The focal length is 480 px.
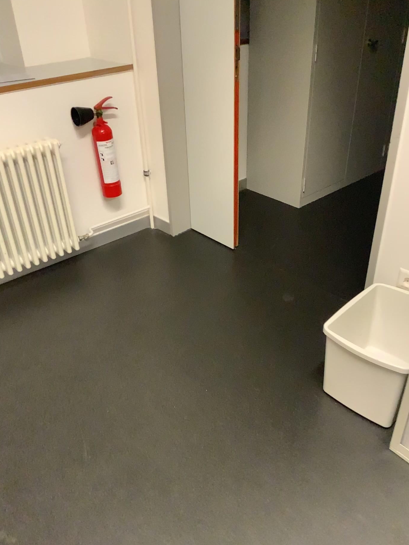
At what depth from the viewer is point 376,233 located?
182cm

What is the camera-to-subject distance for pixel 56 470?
1578 millimetres

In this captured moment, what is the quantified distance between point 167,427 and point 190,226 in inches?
58.7

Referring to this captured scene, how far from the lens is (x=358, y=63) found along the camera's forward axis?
309 centimetres

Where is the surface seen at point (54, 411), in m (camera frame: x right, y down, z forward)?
(-0.57, 0.53, 1.79)

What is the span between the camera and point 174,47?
2.47m

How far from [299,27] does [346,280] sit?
147 cm

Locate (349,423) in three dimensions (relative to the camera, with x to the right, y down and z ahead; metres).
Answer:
(0.52, 0.54, 1.70)

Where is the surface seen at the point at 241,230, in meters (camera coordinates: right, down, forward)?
(0.23, -0.26, 2.97)

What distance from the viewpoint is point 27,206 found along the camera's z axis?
2.31 meters

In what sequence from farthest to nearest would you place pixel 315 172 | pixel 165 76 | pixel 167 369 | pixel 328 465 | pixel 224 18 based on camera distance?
pixel 315 172 → pixel 165 76 → pixel 224 18 → pixel 167 369 → pixel 328 465

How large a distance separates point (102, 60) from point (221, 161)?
96cm

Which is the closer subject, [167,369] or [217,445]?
[217,445]

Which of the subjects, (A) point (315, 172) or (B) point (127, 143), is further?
(A) point (315, 172)

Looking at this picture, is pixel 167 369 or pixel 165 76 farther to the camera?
pixel 165 76

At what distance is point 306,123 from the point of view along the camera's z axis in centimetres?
294

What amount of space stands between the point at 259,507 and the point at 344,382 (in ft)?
1.75

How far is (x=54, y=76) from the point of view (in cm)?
240

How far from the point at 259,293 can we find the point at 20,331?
1157 mm

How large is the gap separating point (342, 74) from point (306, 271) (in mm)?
1374

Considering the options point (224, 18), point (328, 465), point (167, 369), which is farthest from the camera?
point (224, 18)

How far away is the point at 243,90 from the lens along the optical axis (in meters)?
3.20

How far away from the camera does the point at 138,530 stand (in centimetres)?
140
